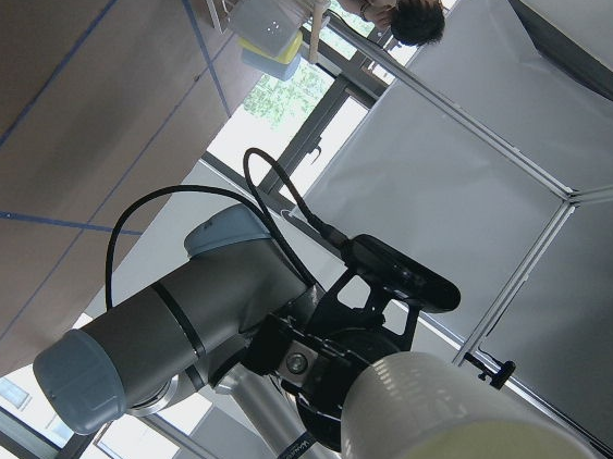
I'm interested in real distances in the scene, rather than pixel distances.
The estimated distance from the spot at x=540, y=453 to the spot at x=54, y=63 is 60 cm.
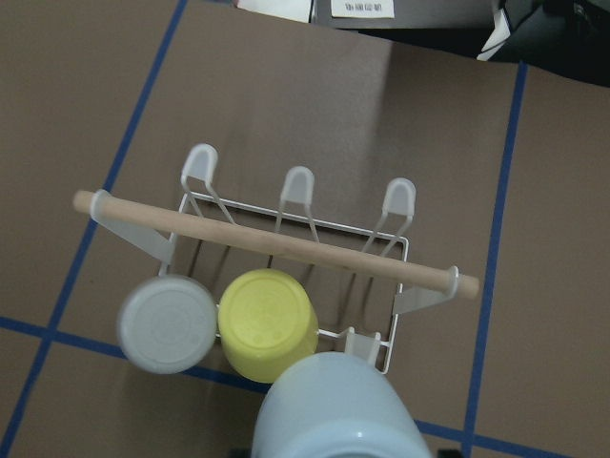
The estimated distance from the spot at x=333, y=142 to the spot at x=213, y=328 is 27 cm.
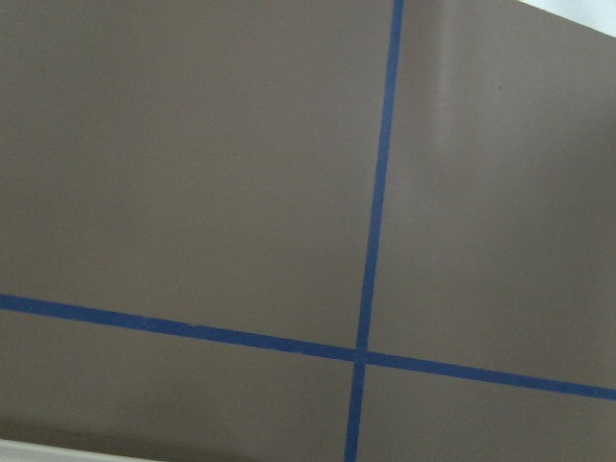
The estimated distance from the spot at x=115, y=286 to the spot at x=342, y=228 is 18 cm.
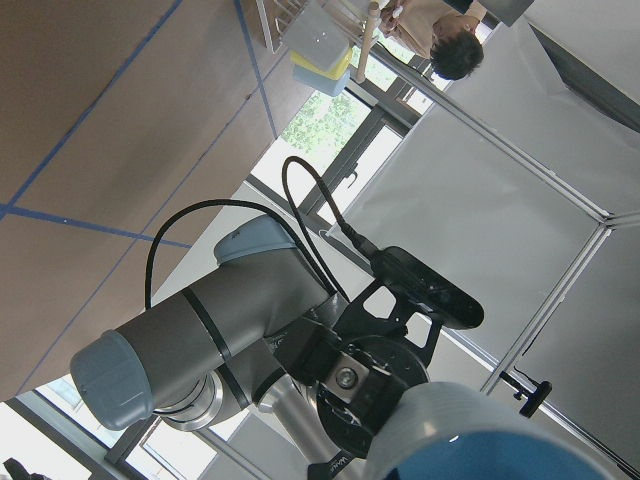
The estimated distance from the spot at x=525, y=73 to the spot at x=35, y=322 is 298 cm.
